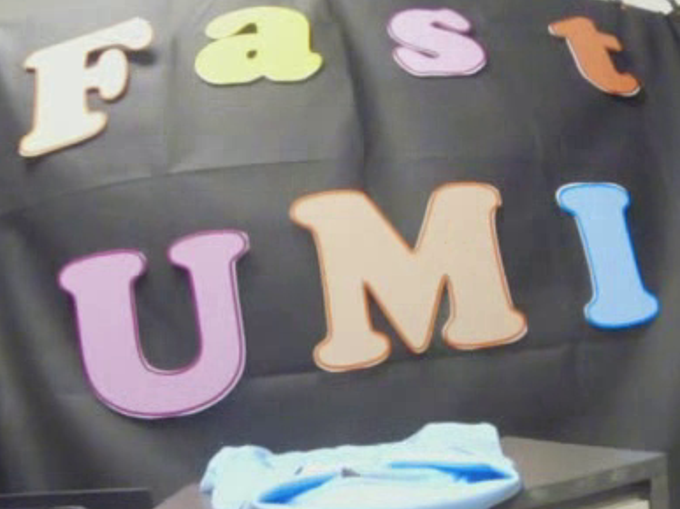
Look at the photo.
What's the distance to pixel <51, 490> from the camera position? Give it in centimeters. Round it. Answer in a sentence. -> From the lens, pixel <51, 490> is about 76cm away.
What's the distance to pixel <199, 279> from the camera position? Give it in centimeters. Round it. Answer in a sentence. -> From the lens, pixel <199, 279> is about 85cm away.
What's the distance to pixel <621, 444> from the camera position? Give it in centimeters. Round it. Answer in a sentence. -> From the lens, pixel <621, 444> is about 80cm away.
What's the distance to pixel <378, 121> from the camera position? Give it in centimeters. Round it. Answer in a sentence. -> From the lens, pixel <378, 121> is about 95cm away.
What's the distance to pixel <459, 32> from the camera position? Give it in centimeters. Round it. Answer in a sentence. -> From the lens, pixel <459, 32> is about 105cm away.
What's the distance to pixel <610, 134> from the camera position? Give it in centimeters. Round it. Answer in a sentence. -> From the lens, pixel <610, 134> is about 99cm away.
